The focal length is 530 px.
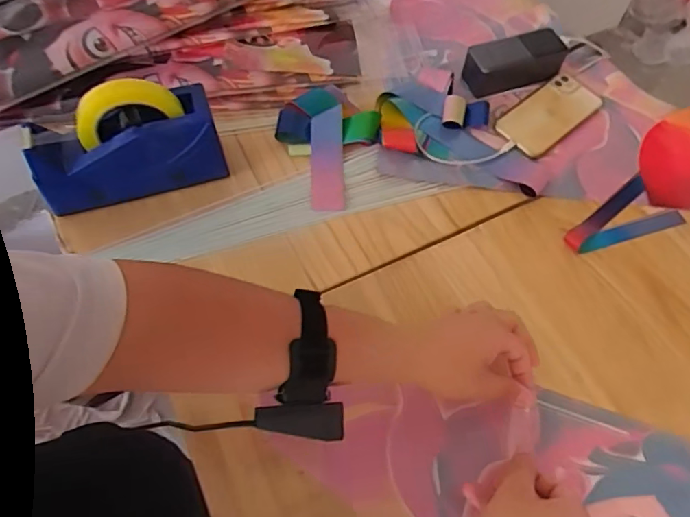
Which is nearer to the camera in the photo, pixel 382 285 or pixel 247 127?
pixel 382 285

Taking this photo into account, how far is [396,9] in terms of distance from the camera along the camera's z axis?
0.813m

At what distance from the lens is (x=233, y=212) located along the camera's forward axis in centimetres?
61.4

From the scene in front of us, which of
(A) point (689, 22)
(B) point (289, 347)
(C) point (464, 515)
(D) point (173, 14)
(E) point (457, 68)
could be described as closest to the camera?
(B) point (289, 347)

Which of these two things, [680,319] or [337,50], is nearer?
[680,319]

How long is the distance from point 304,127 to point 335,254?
0.182 meters

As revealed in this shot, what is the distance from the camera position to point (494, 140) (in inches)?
26.76

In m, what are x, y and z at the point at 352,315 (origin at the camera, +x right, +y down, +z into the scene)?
(0.006, 0.046, 0.432)

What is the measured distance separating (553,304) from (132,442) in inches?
18.63

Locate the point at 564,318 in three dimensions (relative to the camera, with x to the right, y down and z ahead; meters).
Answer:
(0.236, 0.064, 0.568)

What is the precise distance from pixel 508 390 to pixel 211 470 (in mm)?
271

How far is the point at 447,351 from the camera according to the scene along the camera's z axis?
1.404 ft

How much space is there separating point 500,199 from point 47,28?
0.588 meters

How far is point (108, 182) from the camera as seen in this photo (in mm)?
577

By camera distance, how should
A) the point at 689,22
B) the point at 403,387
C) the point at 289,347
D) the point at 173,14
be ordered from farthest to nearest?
the point at 689,22 > the point at 173,14 > the point at 403,387 > the point at 289,347

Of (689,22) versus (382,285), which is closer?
(382,285)

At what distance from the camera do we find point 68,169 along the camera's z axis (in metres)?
0.555

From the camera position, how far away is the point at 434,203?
2.085ft

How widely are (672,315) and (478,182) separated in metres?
0.257

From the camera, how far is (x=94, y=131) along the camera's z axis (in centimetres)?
54.4

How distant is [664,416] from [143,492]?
20.73 inches

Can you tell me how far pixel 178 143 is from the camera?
0.563 meters

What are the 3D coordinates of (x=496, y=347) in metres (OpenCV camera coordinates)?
(0.133, 0.078, 0.463)
